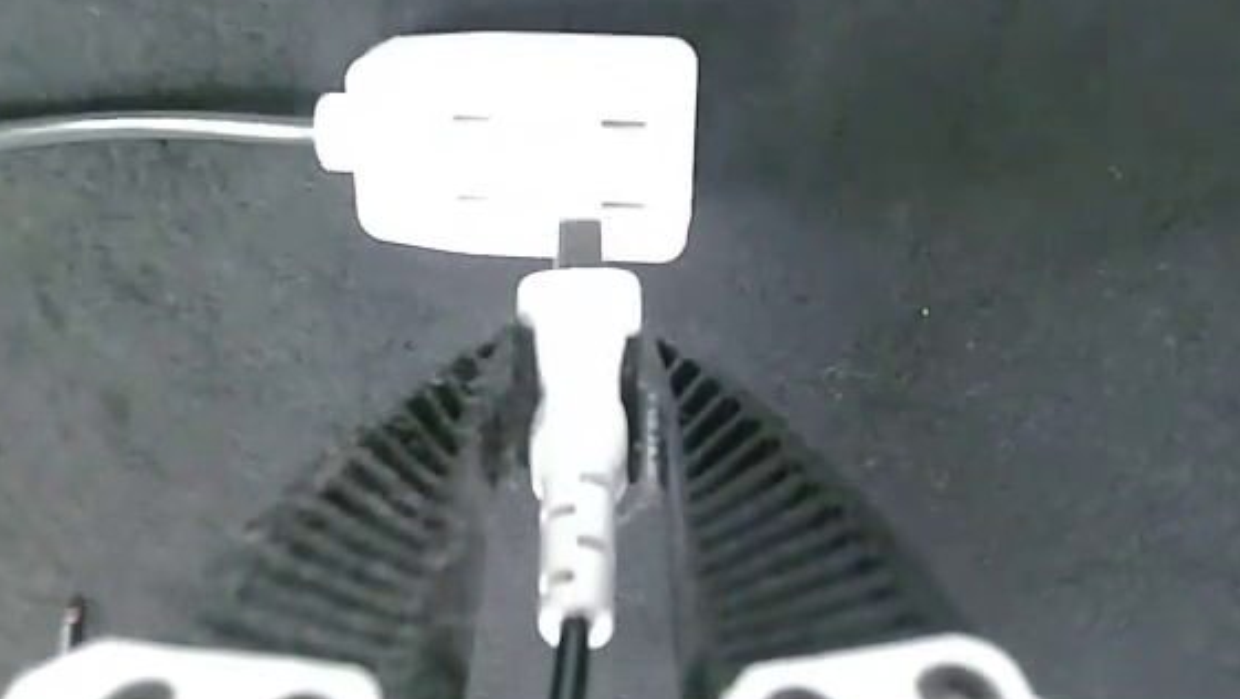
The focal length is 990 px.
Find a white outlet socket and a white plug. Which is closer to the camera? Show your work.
White outlet socket: pixel (520, 138), depth ~ 14.5 cm
White plug: pixel (584, 412), depth ~ 12.3 cm
Depths: 12.3 < 14.5
Answer: white plug
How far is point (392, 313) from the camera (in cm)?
17.1
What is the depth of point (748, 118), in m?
0.15
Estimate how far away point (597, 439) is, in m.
0.12
